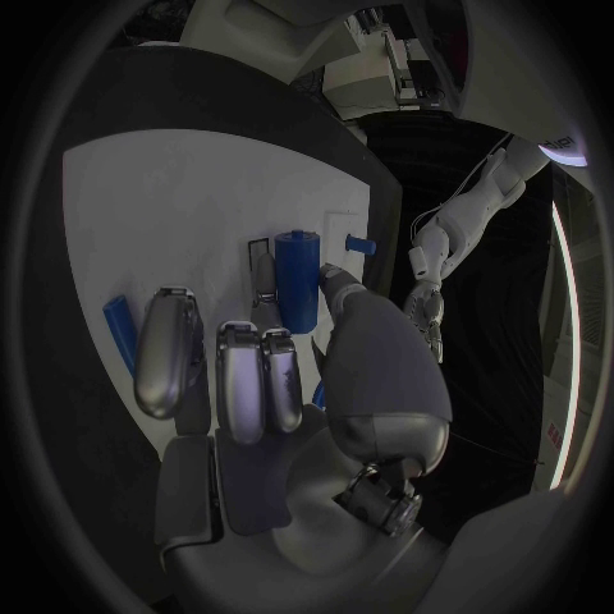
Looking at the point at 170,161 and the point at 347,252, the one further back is the point at 347,252.
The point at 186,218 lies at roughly 3.8 inches from the camera.
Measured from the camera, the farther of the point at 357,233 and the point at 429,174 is the point at 429,174.
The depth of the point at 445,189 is 32.3 inches.
